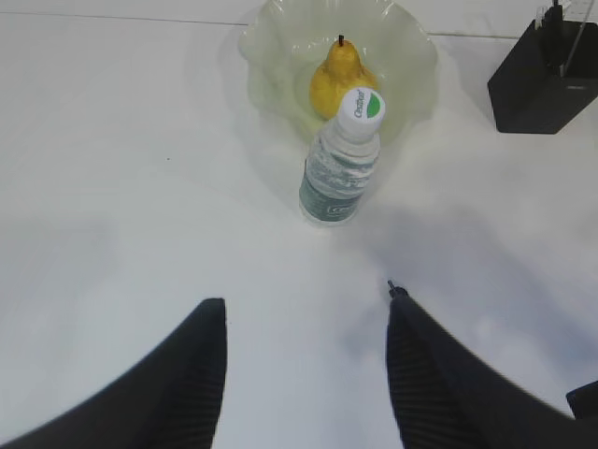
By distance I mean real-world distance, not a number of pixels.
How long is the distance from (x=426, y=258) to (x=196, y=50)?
13.92 inches

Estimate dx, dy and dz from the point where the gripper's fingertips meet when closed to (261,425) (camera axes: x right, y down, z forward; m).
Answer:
(-0.035, 0.151, 0.273)

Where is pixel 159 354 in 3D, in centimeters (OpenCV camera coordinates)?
(-2.7, 2.8, 8.9)

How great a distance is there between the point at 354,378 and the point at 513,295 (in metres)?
0.182

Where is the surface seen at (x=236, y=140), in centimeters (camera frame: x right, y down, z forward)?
(-6.9, -7.5, 50.3)

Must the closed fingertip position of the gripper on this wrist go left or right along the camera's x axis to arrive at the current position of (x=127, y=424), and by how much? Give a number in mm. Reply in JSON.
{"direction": "left", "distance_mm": 27}

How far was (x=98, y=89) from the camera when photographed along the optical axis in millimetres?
512

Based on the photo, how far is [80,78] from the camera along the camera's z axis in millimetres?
516

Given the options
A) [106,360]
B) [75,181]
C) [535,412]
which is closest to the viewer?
[535,412]

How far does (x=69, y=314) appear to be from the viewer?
415mm

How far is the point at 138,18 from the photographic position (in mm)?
557

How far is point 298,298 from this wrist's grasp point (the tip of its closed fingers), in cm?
32.3

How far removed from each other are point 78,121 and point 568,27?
0.524 m

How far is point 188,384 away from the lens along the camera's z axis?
8.5cm

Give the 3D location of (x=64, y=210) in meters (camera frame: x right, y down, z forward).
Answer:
(-0.230, 0.001, 0.453)

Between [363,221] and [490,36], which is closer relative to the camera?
[363,221]

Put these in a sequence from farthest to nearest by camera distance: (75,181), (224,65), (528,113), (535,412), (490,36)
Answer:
(490,36) → (224,65) → (528,113) → (75,181) → (535,412)

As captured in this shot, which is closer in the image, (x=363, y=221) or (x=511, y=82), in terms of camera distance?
(x=363, y=221)

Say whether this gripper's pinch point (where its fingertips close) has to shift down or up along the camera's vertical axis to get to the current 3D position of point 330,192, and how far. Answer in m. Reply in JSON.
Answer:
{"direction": "up", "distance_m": 0.046}

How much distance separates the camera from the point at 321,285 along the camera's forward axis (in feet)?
1.464

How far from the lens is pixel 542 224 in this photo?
0.495 meters

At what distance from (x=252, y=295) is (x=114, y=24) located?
36.5cm

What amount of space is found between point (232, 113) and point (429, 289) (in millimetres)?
283

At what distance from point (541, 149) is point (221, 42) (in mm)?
395

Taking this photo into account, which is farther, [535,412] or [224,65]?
[224,65]

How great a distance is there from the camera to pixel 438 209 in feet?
1.615

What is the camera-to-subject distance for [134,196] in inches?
18.31
